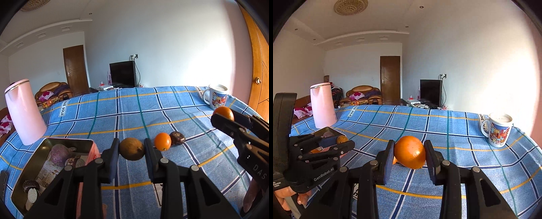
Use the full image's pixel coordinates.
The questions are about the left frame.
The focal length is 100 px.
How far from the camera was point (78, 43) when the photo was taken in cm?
306.9

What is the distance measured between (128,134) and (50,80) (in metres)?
4.241

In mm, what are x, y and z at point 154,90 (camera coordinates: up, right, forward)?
(100, 94, 399)

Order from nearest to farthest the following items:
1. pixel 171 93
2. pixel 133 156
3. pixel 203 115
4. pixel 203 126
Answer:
pixel 133 156
pixel 203 126
pixel 203 115
pixel 171 93

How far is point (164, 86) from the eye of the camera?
41.8 cm

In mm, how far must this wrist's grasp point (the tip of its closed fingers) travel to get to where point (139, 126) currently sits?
154

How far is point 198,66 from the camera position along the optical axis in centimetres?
89.7

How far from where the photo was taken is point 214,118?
0.098 metres

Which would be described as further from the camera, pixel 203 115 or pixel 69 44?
pixel 69 44

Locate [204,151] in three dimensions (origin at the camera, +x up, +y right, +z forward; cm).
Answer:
(-7.9, 16.1, 17.5)

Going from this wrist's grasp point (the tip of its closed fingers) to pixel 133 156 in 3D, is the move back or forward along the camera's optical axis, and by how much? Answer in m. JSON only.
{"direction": "back", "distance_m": 0.031}

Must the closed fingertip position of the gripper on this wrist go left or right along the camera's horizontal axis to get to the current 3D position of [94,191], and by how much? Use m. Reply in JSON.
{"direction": "left", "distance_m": 0.021}

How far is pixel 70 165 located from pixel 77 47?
470.7 centimetres

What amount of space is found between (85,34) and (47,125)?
441.9cm

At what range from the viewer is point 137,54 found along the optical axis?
59.89 inches

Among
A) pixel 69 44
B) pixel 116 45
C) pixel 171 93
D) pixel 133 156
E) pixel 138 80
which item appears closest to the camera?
pixel 133 156

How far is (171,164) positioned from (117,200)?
0.112 m

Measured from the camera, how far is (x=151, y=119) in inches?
12.27

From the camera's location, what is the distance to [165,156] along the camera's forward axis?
0.186 metres

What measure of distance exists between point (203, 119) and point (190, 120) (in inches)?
2.23

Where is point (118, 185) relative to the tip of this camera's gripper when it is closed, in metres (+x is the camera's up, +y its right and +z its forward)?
(-0.079, -0.021, 0.009)

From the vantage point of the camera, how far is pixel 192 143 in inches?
7.99

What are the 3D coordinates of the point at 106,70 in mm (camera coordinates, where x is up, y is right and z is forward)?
(1196, -670, 2526)

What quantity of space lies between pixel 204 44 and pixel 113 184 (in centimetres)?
134.1

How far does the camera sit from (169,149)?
0.665ft

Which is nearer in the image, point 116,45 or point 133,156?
point 133,156

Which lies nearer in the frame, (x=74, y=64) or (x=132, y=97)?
(x=132, y=97)
